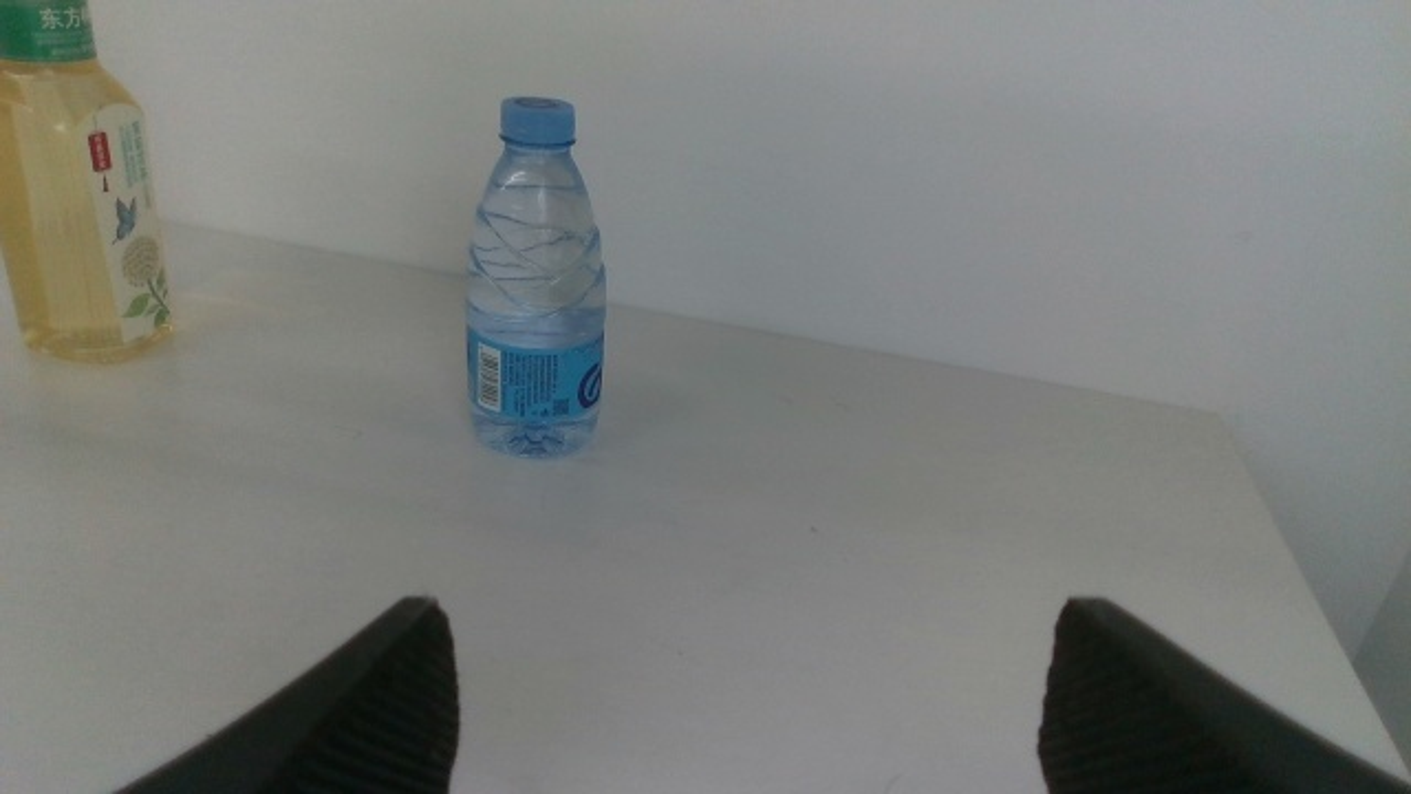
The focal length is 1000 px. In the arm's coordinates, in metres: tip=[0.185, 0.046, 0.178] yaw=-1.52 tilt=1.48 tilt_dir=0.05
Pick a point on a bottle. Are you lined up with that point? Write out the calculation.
Bottle: at (536, 296)
Spot straight below the gripper: below the image
Offset right in the image ≈ -0.077 m
Offset up in the image ≈ 0.324 m
Image right, in the arm's axes = (cos(yaw), sin(yaw)) = (cos(-1.52), sin(-1.52)) = (0.051, -0.999)
Image up, in the arm's axes = (-sin(yaw), cos(yaw)) = (0.999, 0.051)
Move = offset right × image right + offset up × image up = -0.077 × (0.051, -0.999) + 0.324 × (0.999, 0.051) = (0.320, 0.093) m
Goal = tip + move = (0.185, 0.046) + (0.320, 0.093) = (0.505, 0.139) m
Length of the move = √(0.320² + 0.093²) = 0.333 m
Lined up (within 0.02 m)? 0.333 ≥ 0.02, so no
